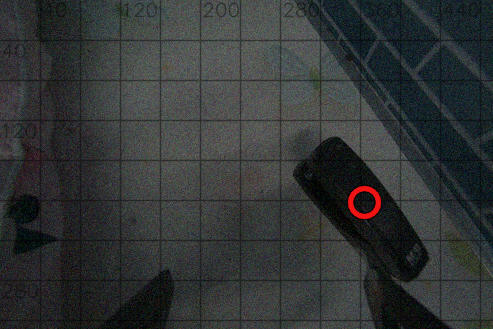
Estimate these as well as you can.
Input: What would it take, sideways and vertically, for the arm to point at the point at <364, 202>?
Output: Right: 6.8 cm; up: 0.9 cm
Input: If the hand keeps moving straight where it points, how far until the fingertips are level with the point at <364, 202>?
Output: ~4.3 cm
